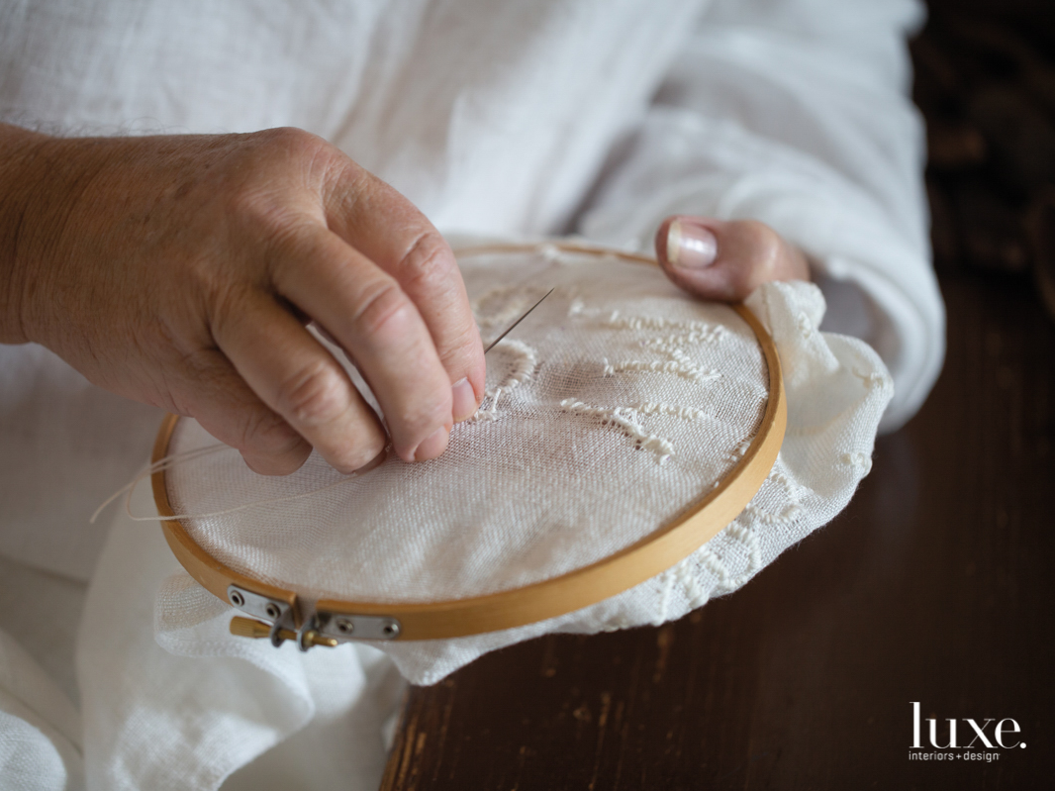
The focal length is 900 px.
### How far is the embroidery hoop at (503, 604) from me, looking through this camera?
20.3 cm

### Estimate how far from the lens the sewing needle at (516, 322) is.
28.0 cm

